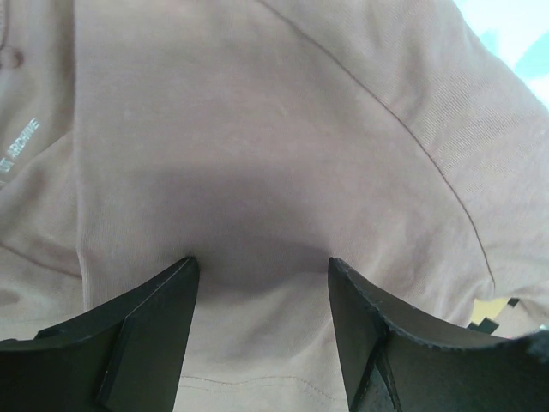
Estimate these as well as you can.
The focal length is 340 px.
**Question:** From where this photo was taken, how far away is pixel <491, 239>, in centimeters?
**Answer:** 16.2

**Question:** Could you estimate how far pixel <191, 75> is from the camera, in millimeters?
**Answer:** 123

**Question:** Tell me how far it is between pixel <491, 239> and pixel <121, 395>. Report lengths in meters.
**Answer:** 0.167

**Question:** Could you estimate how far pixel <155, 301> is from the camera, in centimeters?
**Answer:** 9.6

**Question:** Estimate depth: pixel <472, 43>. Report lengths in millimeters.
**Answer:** 131

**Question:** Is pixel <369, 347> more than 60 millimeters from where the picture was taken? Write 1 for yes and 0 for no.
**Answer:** 1

